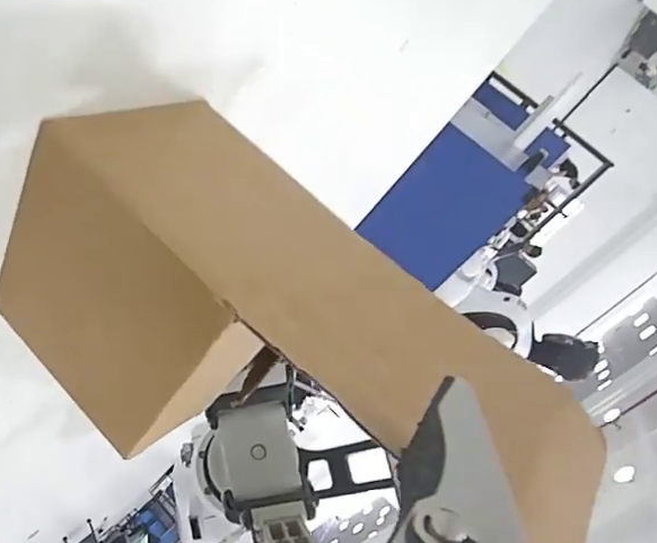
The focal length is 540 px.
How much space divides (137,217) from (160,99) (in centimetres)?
6.5

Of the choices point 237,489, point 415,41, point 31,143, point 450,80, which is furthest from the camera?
point 450,80

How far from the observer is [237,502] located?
0.28m

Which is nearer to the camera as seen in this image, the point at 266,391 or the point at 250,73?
the point at 250,73

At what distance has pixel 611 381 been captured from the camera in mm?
7680

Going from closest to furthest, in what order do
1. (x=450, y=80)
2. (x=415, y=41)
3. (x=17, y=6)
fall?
(x=17, y=6), (x=415, y=41), (x=450, y=80)

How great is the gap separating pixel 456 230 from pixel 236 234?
3.444 ft

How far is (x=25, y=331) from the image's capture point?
0.17m

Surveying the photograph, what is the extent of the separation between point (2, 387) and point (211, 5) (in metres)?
0.19

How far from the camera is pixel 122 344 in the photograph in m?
0.15

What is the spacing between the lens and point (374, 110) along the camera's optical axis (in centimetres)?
40.2

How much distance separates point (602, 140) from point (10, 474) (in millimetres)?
7554

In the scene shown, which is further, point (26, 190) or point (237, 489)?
point (237, 489)

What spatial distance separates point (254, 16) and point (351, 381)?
13.4cm

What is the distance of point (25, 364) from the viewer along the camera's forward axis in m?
0.23

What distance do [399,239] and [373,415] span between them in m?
1.07

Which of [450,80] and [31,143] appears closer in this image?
[31,143]

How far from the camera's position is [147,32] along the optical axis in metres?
0.16

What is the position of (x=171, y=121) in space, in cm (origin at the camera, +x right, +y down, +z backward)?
(-5.2, -5.1, -18.4)

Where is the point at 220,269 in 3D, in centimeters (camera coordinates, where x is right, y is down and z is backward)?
(-2.7, -0.1, -14.2)

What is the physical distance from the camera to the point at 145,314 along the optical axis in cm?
14.6

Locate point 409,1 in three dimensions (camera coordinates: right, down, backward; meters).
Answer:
(0.037, -0.133, -0.311)

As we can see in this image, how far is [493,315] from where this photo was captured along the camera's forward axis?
2.52 m
